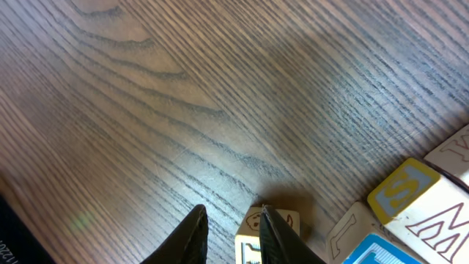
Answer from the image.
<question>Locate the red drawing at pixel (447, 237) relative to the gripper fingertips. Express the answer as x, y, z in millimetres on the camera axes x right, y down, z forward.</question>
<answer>[82, 6, -5]</answer>
